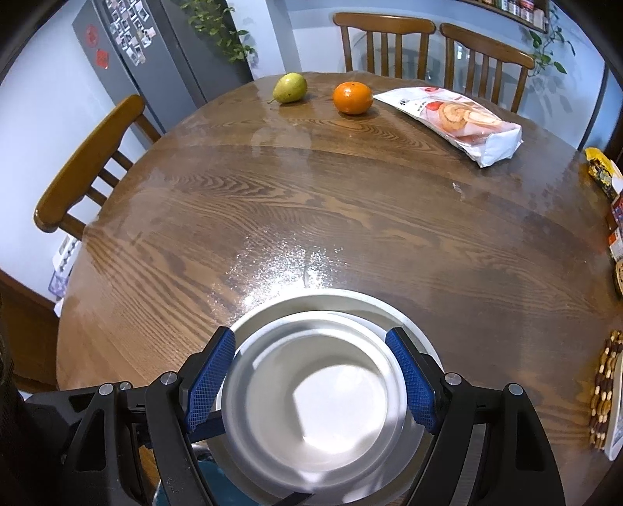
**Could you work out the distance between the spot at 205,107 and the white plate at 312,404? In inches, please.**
24.7 inches

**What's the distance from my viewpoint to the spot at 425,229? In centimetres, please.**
20.7 centimetres

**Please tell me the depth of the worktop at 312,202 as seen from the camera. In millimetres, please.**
243 millimetres

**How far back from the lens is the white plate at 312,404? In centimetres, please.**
11.9 centimetres

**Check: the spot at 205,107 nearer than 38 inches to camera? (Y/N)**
Y

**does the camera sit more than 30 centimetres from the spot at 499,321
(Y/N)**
N

